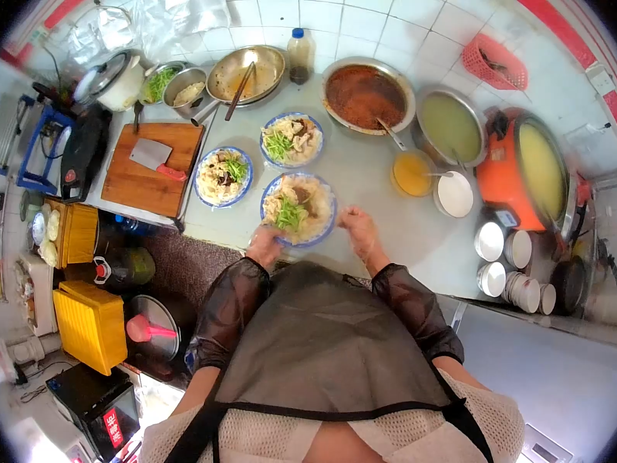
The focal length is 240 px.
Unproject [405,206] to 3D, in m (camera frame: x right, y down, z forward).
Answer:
(0.305, -0.079, 0.699)

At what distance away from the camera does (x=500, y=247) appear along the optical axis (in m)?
0.588

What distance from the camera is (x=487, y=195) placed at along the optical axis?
0.594 meters

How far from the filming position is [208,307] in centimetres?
41.8

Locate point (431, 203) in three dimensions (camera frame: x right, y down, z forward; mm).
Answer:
(395, -92, 684)

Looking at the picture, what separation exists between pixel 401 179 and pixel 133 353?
159.5cm

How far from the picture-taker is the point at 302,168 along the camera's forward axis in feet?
2.082

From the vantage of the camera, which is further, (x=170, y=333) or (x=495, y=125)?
(x=170, y=333)

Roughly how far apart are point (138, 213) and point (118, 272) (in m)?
0.805

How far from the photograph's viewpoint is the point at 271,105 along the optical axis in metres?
0.684

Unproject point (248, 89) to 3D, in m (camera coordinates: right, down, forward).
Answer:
(-0.194, -0.464, 0.654)

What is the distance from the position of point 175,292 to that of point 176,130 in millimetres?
1114

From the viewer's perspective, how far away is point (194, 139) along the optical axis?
61.7 cm

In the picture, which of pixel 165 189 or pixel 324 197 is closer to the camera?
pixel 324 197

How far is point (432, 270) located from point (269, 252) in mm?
531

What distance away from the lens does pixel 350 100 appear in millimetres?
560

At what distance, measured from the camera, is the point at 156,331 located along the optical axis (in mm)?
996

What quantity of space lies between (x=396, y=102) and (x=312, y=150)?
0.919 ft

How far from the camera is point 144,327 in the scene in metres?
0.980

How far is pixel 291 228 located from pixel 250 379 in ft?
1.175

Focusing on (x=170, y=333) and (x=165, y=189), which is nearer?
(x=165, y=189)
